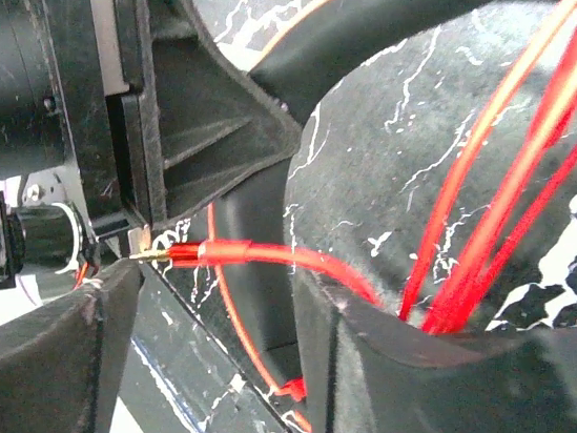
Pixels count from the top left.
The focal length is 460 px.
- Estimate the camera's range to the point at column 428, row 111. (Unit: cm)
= 23.9
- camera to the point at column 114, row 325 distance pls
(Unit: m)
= 0.116
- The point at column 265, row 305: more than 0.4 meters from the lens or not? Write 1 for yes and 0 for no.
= 0
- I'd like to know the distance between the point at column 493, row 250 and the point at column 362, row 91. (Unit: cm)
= 10.6
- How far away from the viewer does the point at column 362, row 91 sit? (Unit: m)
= 0.257
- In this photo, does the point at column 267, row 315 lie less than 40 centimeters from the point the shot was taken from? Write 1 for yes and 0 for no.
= 1
